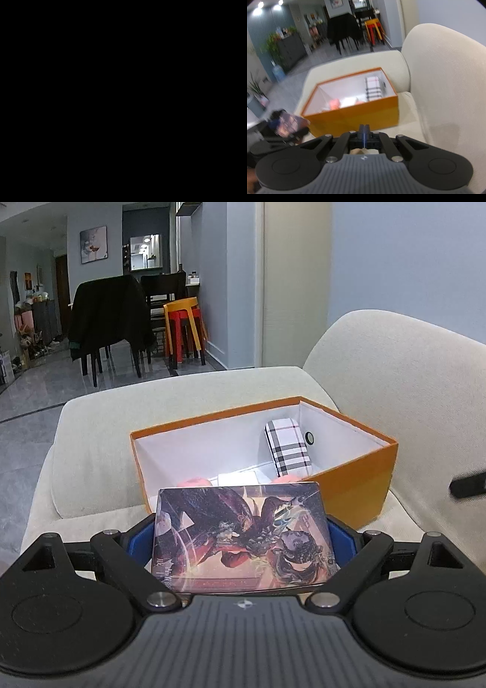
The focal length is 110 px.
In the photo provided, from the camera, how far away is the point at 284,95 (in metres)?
1.526

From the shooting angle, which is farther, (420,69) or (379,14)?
(379,14)

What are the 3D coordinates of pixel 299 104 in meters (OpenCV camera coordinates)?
(-0.394, 0.021, 0.593)

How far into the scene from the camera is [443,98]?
0.246 meters

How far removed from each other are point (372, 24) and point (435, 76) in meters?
2.025

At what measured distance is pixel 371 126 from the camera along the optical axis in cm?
32.8

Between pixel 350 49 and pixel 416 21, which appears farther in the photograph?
pixel 350 49

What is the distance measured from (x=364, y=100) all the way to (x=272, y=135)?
1.192 feet

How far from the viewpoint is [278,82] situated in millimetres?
2132

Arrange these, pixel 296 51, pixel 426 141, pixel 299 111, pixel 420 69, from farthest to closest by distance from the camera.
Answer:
pixel 296 51
pixel 299 111
pixel 420 69
pixel 426 141

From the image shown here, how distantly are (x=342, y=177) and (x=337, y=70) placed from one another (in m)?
0.580

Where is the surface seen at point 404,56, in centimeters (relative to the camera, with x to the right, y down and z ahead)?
(20.8, -23.9, 54.0)

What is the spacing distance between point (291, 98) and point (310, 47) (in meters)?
2.884

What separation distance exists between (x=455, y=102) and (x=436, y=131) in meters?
0.104

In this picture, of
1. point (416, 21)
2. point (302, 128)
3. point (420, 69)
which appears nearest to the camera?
point (302, 128)

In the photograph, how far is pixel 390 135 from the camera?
0.324 metres

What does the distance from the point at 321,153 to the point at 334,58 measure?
2.306m

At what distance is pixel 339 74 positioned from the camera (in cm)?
55.3

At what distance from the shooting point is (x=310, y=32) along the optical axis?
3.626m

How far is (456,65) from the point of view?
0.202 m

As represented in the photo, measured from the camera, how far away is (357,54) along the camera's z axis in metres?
1.933

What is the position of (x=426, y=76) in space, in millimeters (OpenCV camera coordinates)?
(207, -85, 332)

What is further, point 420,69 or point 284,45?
point 284,45
